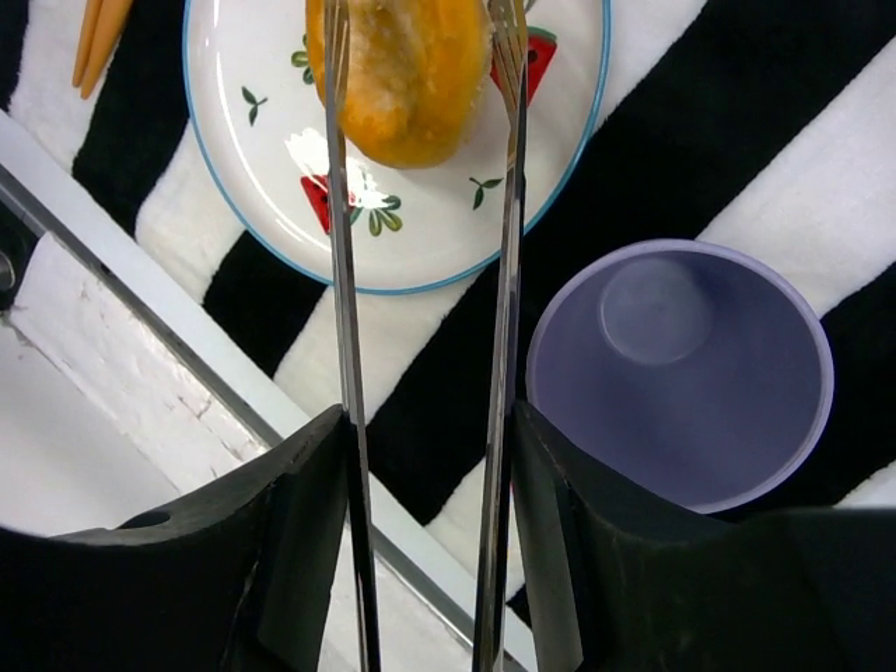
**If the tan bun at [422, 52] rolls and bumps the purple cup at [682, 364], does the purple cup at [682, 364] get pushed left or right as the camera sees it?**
Right

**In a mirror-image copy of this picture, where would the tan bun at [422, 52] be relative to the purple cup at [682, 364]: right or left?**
Right

